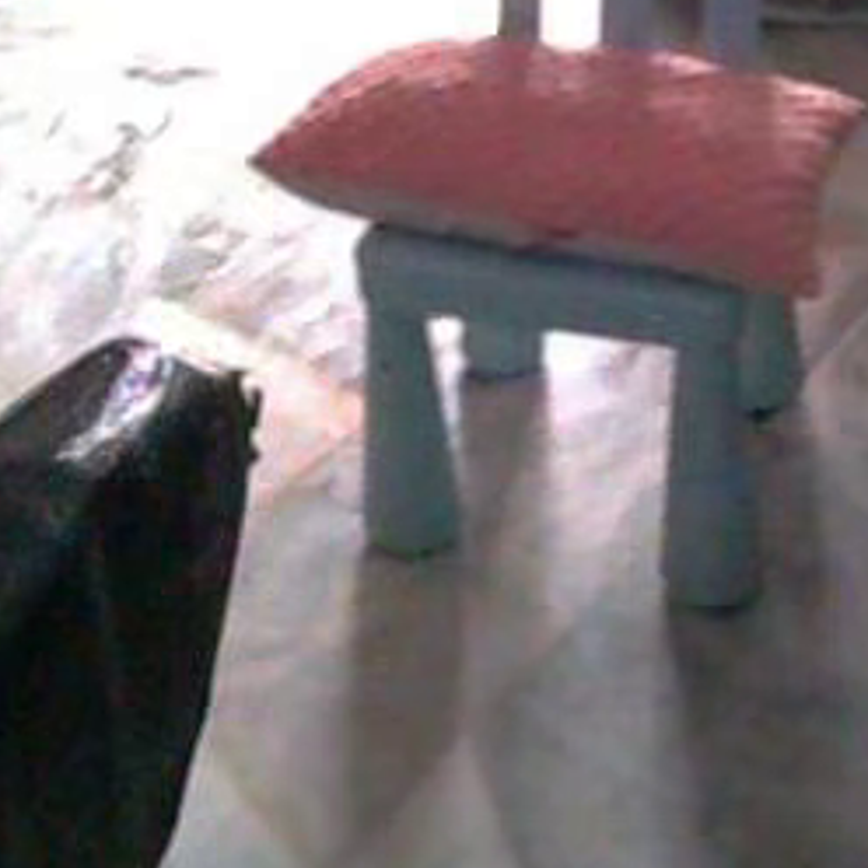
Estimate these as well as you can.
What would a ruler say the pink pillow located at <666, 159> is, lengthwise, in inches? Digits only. 13.9
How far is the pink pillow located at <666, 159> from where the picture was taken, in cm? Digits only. 92.4
